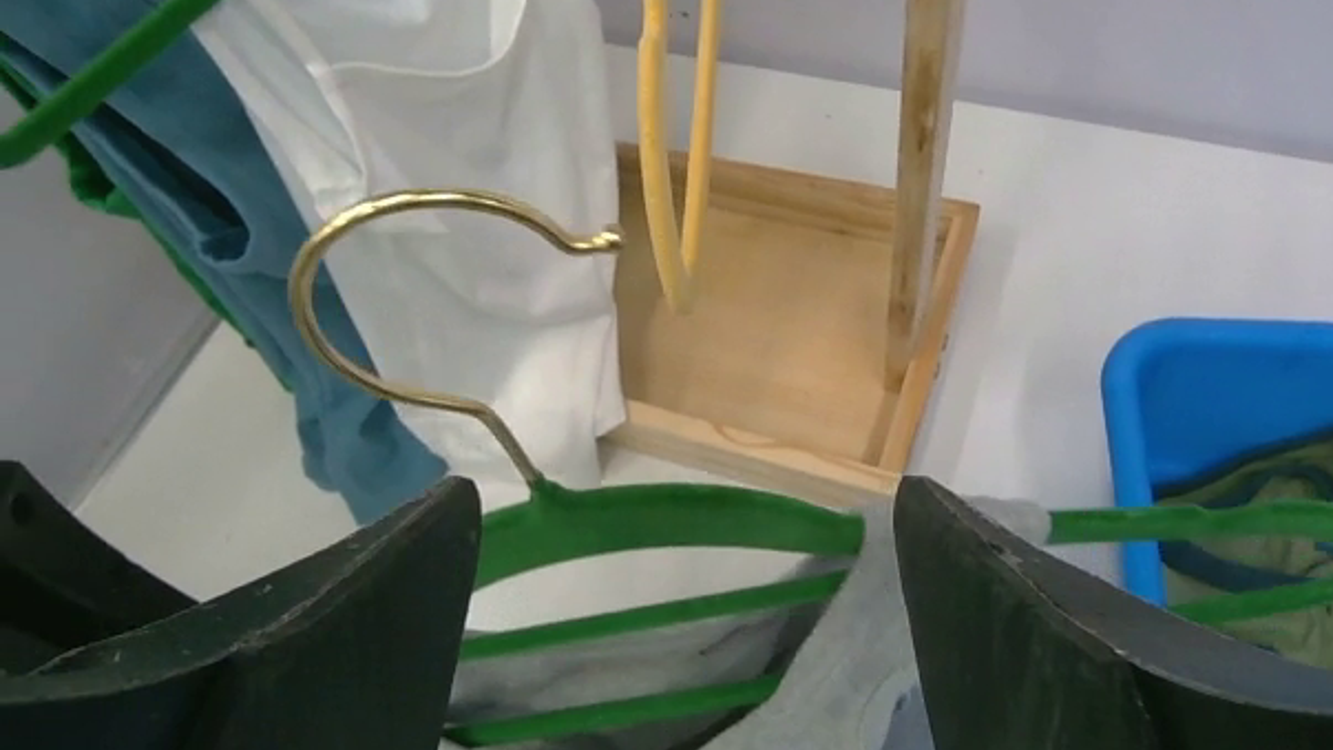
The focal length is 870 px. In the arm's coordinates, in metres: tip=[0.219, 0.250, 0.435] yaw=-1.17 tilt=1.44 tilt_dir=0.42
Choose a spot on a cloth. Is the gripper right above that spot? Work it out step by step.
Cloth: pixel (173, 138)
Going straight down, the gripper lands at: (757, 670)
Offset right in the picture ≈ -0.260 m
Offset up in the picture ≈ 0.239 m
Picture right, in the arm's axes = (cos(yaw), sin(yaw)) = (cos(-1.17), sin(-1.17)) = (0.390, -0.921)
Picture up, in the arm's axes = (-sin(yaw), cos(yaw)) = (0.921, 0.390)
Move = offset right * picture right + offset up * picture up = -0.260 * (0.390, -0.921) + 0.239 * (0.921, 0.390) = (0.119, 0.333) m
Target = tip + move = (0.219, 0.250) + (0.119, 0.333) = (0.338, 0.583) m
Length of the move = sqrt(0.119^2 + 0.333^2) = 0.354 m
Lined up (within 0.02 m)? 0.354 >= 0.02, so no
